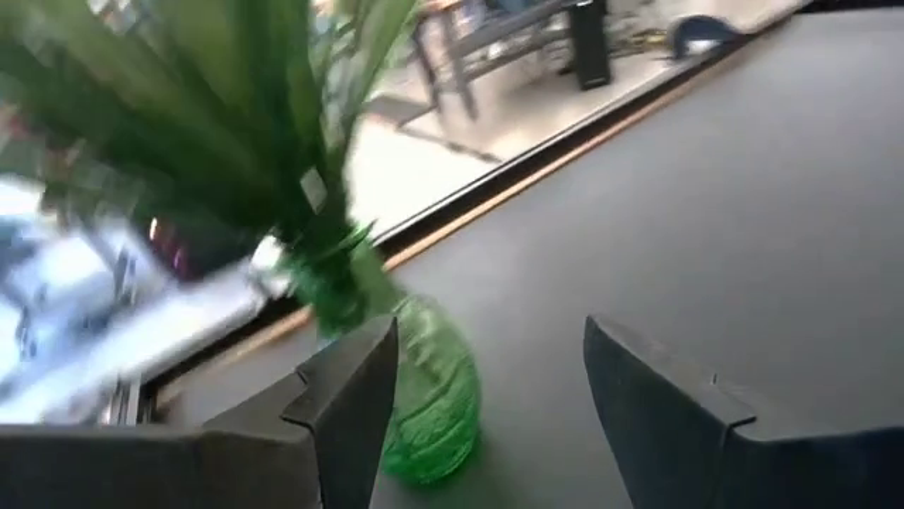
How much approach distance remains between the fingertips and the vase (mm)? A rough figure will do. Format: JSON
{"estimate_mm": 65}
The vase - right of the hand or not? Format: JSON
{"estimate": false}
